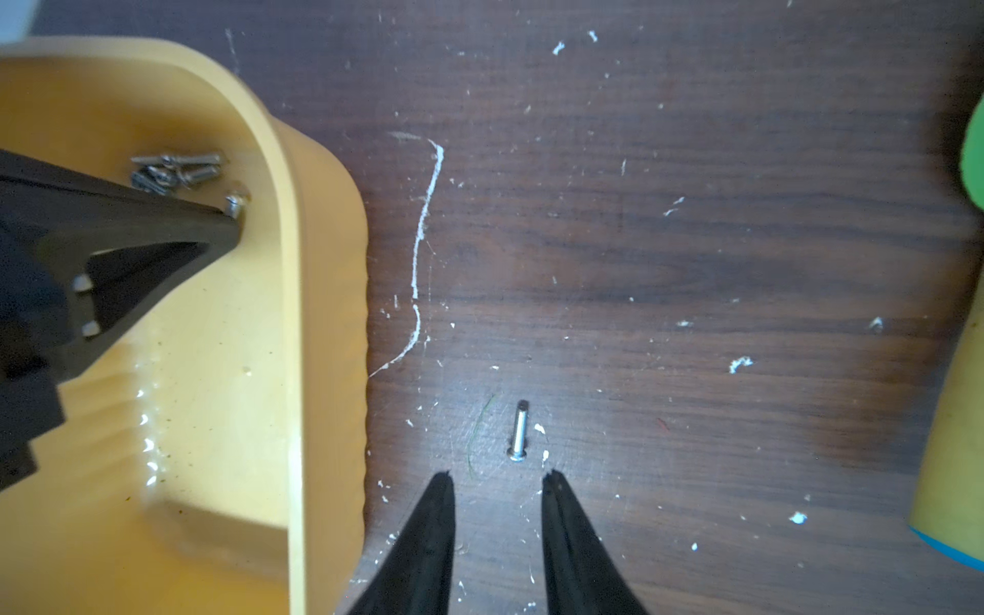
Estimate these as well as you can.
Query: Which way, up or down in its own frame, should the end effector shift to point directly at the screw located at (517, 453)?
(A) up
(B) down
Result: B
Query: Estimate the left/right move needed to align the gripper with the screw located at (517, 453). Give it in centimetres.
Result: right: 1.2 centimetres
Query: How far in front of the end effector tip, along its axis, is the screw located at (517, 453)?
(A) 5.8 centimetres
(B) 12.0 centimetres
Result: A
